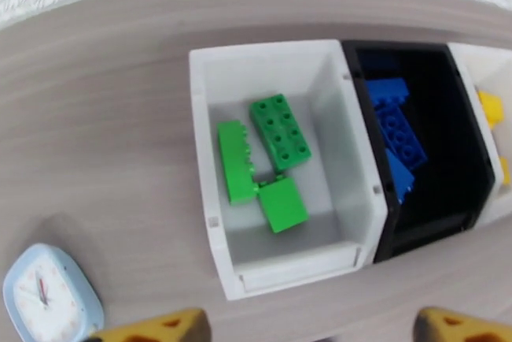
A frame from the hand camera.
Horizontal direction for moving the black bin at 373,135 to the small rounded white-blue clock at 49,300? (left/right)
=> left
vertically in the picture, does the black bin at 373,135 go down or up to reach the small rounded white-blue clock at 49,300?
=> down
